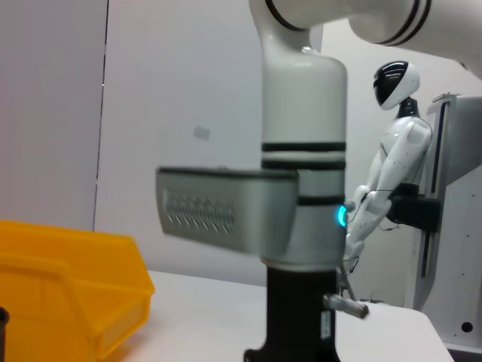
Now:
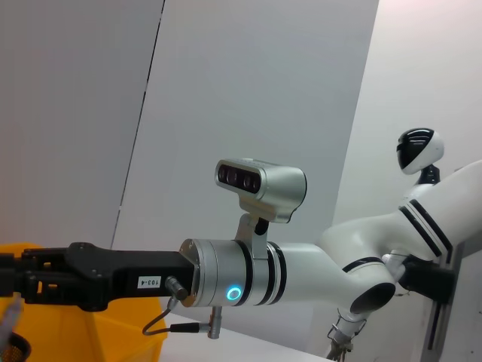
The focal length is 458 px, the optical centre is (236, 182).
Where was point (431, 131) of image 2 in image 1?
[406, 63]
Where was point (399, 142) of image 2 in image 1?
[375, 79]
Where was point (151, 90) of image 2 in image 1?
[111, 50]
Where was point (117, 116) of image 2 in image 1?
[78, 82]
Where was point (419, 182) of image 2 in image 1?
[398, 116]
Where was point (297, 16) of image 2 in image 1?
out of view
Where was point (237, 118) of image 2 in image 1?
[202, 69]
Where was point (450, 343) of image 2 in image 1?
[442, 268]
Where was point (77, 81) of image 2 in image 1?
[28, 49]
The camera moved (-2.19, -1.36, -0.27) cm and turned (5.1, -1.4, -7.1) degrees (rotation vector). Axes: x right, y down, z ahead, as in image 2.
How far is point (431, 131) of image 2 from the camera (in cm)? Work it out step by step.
Match in image 1: (406, 63)
Lens distortion: small
Corrected for the turn = (406, 63) rotated by (-5.1, 1.4, 7.1) degrees = (427, 127)
Shift in x = 427 - 431 = -4 px, too small to triangulate
Depth by eye ≈ 202.1 cm
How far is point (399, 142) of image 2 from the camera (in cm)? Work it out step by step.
Match in image 1: (375, 79)
Lens distortion: small
Corrected for the turn = (375, 79) rotated by (-5.1, 1.4, 7.1) degrees = (394, 139)
Shift in x = 394 - 399 = -5 px, too small to triangulate
Depth by eye ≈ 206.7 cm
